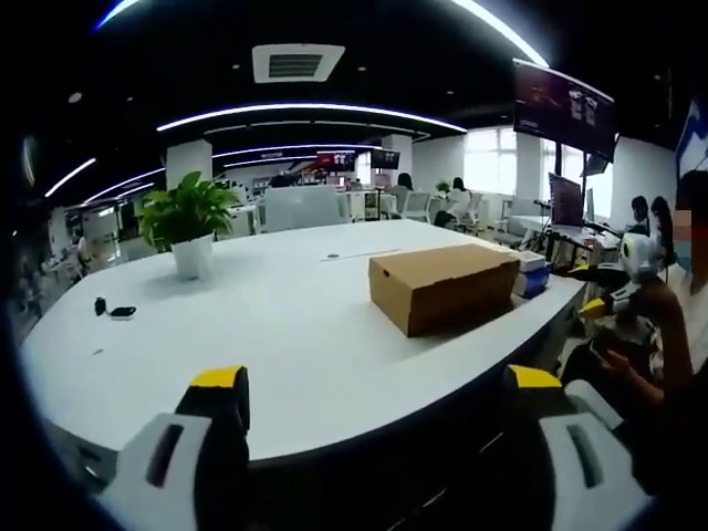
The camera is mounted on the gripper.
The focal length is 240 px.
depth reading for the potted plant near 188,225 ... 531 mm
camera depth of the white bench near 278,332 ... 381 mm
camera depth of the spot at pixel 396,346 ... 351 mm
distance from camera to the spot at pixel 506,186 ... 4355 mm
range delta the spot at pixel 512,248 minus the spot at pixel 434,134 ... -3024 mm
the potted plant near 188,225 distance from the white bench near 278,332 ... 473 mm
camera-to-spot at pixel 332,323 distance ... 413 mm
